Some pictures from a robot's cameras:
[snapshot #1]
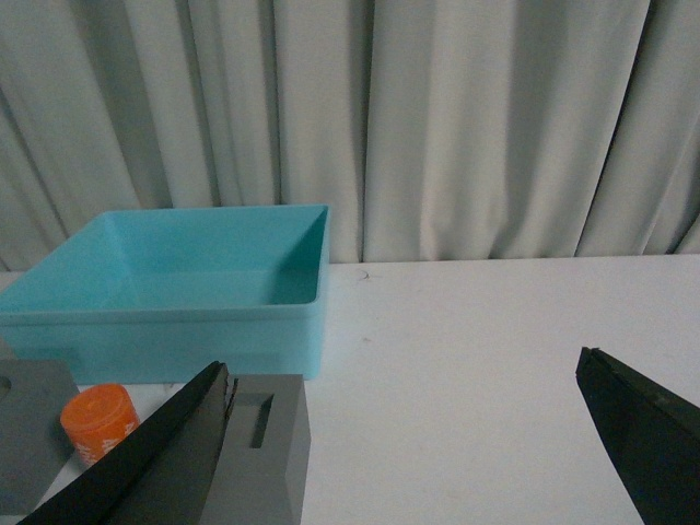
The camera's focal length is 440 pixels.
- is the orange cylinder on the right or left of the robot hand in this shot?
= left
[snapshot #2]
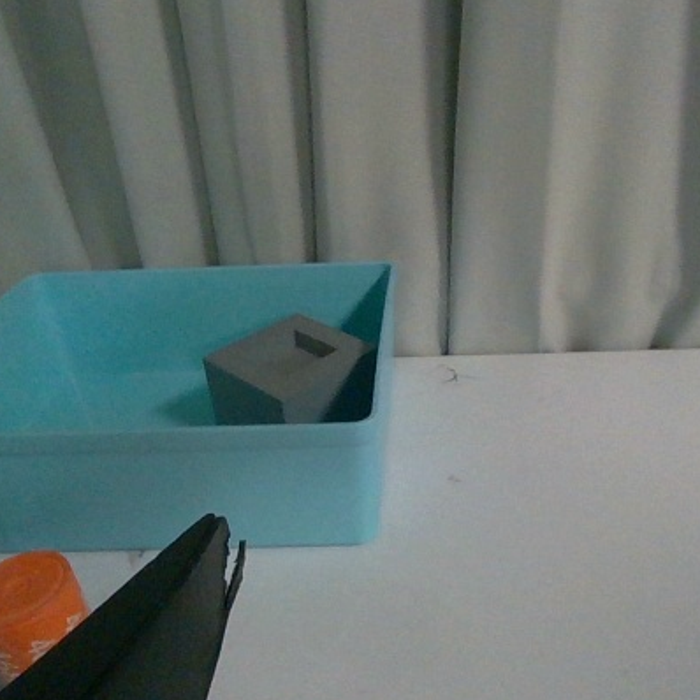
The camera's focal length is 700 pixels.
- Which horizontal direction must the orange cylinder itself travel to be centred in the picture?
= right
